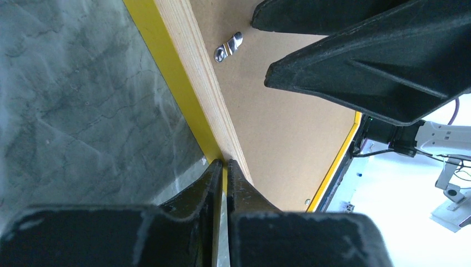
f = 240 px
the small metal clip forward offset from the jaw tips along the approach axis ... 0.048m
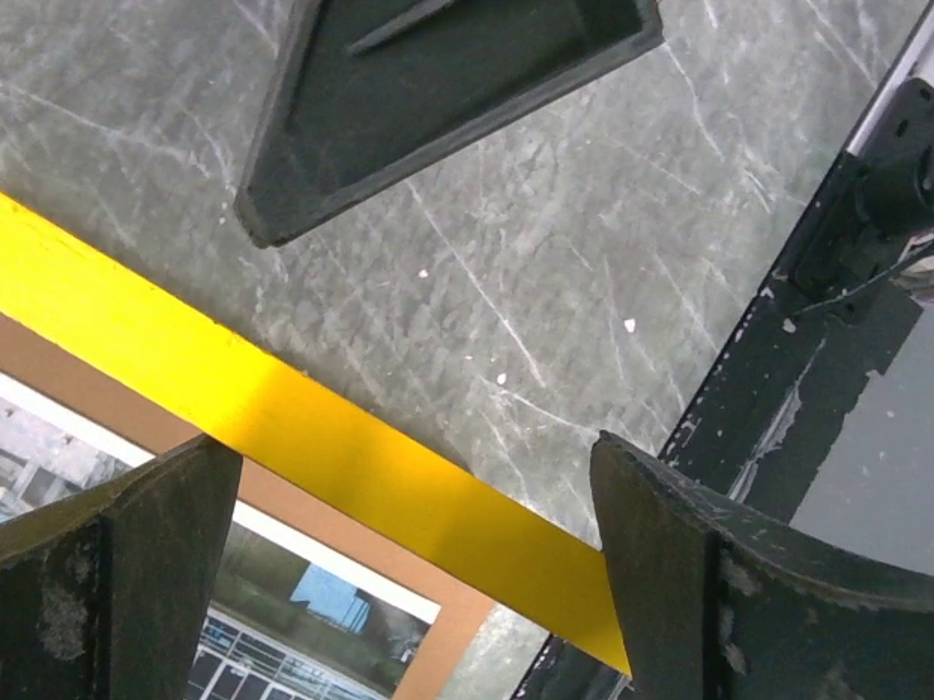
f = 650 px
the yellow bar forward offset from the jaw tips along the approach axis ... 0.012m
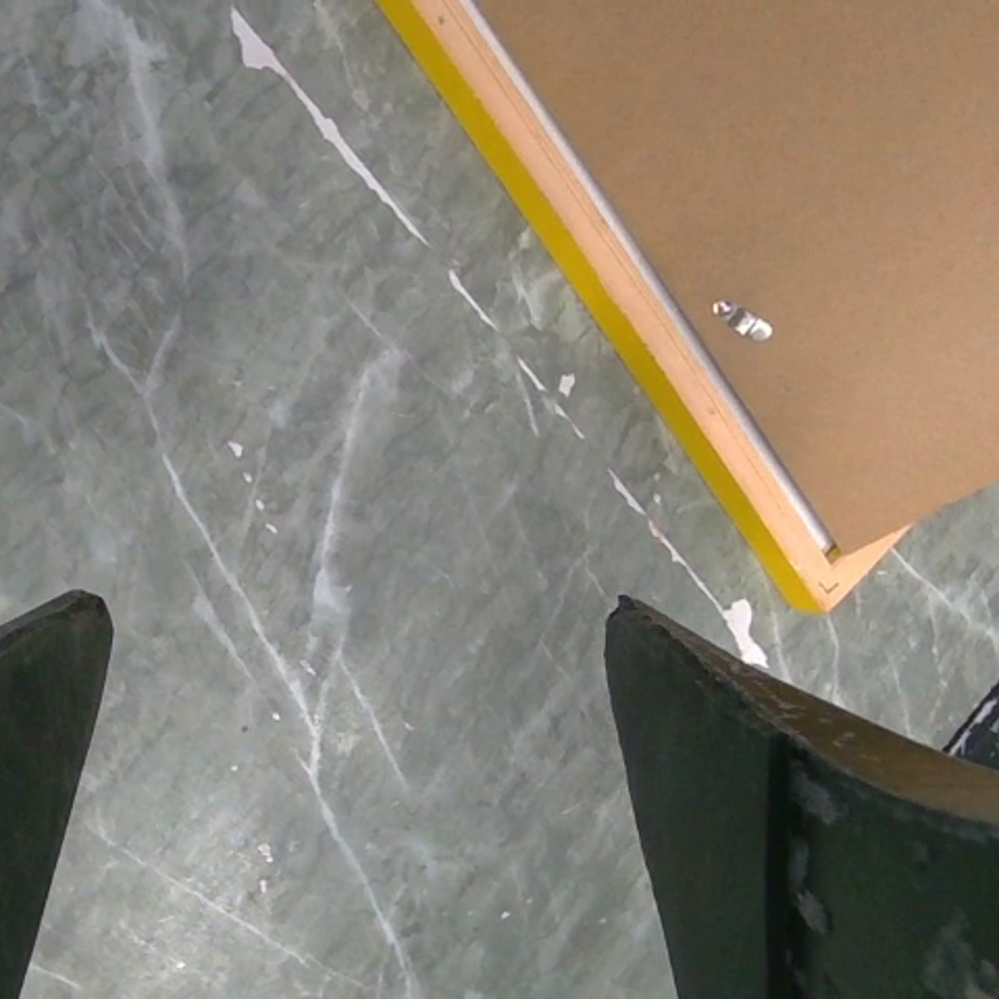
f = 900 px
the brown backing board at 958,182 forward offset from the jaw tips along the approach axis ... 0.182m
